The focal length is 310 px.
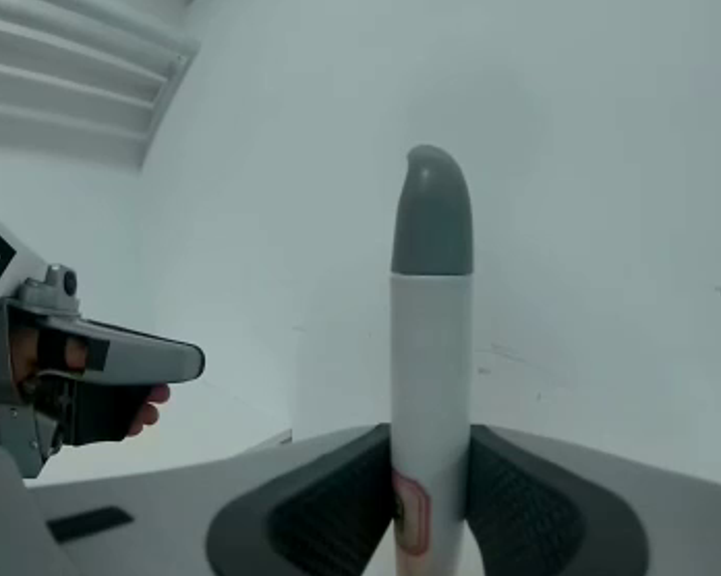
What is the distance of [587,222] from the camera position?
0.350 meters

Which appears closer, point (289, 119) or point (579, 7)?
point (579, 7)

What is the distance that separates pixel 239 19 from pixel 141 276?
3.698 ft

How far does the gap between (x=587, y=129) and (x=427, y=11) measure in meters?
0.400

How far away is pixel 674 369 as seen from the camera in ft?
0.935

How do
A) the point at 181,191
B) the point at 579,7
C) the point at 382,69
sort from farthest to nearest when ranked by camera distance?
the point at 181,191 → the point at 382,69 → the point at 579,7

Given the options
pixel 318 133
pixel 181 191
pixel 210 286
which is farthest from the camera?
pixel 181 191

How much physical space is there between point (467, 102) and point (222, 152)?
743mm

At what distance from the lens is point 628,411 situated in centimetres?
32.4

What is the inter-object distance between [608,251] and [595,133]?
17.4cm

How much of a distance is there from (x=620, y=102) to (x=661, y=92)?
6.6 cm

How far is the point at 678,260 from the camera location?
27.7 centimetres

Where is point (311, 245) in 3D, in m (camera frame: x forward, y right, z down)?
(0.664, -0.104, -0.088)

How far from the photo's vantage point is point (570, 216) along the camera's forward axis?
36.4 centimetres

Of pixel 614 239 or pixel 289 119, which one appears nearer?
pixel 614 239

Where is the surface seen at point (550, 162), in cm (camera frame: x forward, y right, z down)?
(37.4, 26.8, -18.2)

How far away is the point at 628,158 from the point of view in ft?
1.002

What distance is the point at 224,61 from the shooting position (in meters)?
0.918

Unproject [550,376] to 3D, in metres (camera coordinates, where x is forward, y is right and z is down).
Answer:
(0.394, 0.269, 0.134)

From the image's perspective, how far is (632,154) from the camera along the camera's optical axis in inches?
11.85

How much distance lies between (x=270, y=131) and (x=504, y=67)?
0.577m

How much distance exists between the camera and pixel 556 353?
38.7 centimetres

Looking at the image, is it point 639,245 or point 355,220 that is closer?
point 639,245
